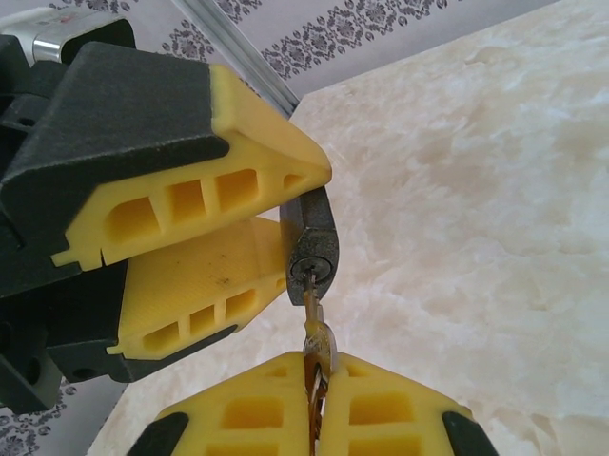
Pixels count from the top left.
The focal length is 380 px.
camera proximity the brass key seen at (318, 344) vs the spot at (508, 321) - the brass key seen at (318, 344)
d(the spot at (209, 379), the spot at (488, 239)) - 327 millimetres
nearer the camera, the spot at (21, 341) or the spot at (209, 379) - the spot at (21, 341)
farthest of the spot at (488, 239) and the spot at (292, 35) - the spot at (292, 35)
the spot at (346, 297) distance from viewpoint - 359 millimetres
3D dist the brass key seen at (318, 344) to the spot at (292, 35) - 663 millimetres
